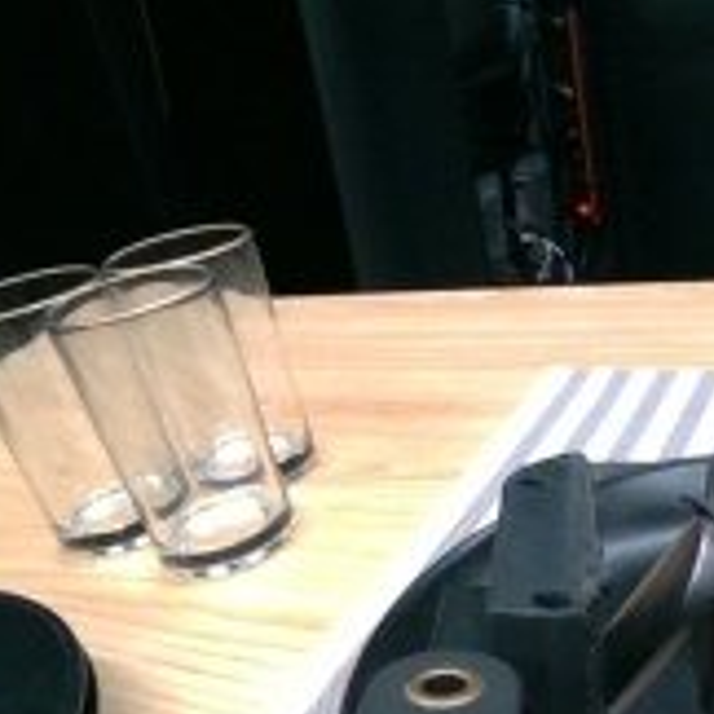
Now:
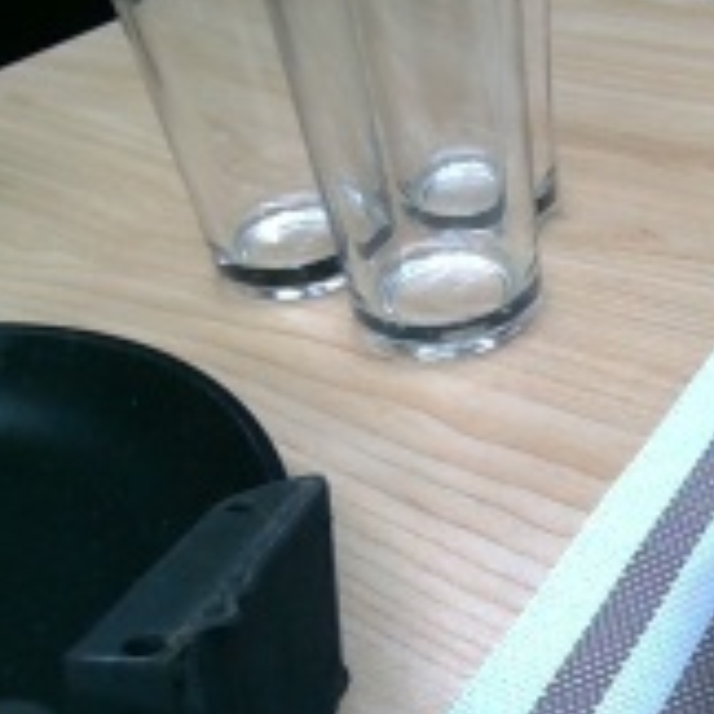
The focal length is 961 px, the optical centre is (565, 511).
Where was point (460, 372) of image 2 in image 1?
[234, 581]
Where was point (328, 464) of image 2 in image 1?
[132, 656]
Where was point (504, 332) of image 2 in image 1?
[267, 549]
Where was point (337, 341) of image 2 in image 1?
[148, 576]
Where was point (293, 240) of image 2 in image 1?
[118, 513]
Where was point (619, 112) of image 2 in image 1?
[371, 386]
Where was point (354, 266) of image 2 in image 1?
[152, 524]
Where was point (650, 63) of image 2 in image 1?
[399, 348]
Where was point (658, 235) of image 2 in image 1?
[386, 467]
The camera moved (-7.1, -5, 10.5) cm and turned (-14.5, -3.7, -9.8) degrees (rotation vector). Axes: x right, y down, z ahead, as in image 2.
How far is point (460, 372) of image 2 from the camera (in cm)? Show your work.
Same point in image 1: (234, 581)
Lens distortion: small
Without the rotation = (234, 581) rotated by (14.5, 3.7, 9.8) degrees = (310, 285)
Disparity in x = 310 - 460 = -150 px
Pixels from centre = 310 - 565 = -255 px
Depth = (focal length * move right - pixels from centre * move ahead) / disparity = (961 * (-7.1) - (-255) * 10.5) / (-150) = (-6823.1 - (-2677.5)) / (-150) = -4145.6 / (-150) = 27.6 cm
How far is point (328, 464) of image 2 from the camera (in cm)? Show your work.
Same point in image 1: (132, 656)
Lens distortion: small
Without the rotation = (132, 656) rotated by (14.5, 3.7, 9.8) degrees = (206, 343)
Disparity in x = 206 - 328 = -122 px
Pixels from centre = 206 - 565 = -359 px
Depth = (focal length * move right - pixels from centre * move ahead) / disparity = (961 * (-7.1) - (-359) * 10.5) / (-122) = (-6823.1 - (-3769.5)) / (-122) = -3053.6 / (-122) = 25.0 cm
